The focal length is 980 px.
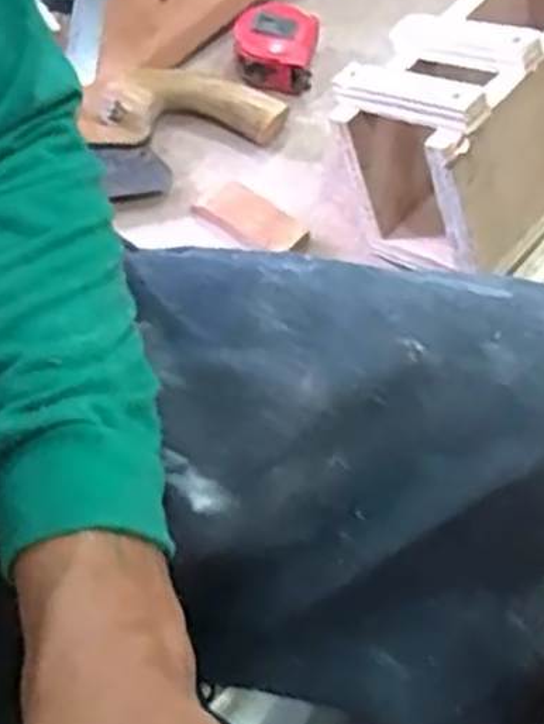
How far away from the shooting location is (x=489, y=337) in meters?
0.44

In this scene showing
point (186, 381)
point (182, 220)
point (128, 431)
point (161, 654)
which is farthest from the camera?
point (182, 220)

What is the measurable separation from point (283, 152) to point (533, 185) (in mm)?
199

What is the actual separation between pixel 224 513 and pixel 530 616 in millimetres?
176

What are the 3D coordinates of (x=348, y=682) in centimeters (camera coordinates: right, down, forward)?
(3.8, 15.9, 49.2)

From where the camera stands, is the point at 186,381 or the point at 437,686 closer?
the point at 186,381

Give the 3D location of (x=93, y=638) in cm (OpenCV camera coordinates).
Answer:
(-5.4, 8.3, 29.6)

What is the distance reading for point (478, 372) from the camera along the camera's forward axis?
1.433 ft

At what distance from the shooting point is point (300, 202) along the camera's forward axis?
2.329ft

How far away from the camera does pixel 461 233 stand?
590mm

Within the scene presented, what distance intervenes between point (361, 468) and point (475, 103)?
0.739ft

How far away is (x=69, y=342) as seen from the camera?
349 millimetres

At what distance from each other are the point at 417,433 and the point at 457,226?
0.19 meters

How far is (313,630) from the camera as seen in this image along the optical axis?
47.4 centimetres

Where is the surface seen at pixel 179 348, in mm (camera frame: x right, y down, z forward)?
(-43, -7, 453)

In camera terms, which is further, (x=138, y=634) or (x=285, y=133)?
(x=285, y=133)

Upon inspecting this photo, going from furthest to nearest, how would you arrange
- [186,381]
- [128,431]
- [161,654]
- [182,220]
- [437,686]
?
[182,220], [437,686], [186,381], [128,431], [161,654]

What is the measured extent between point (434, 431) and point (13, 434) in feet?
0.65

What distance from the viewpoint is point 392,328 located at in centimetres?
44.7

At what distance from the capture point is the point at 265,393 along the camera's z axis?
0.44 m

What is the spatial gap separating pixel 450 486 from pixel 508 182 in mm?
232

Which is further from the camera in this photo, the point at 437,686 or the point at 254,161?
the point at 254,161

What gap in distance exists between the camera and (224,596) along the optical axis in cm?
44.6
